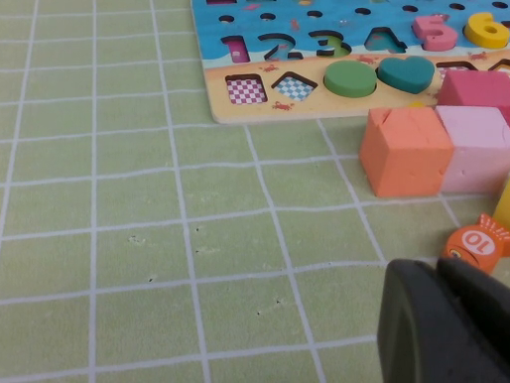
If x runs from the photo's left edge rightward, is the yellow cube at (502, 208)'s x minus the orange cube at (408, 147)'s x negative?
No.
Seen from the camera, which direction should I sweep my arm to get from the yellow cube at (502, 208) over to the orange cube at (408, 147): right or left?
Left.
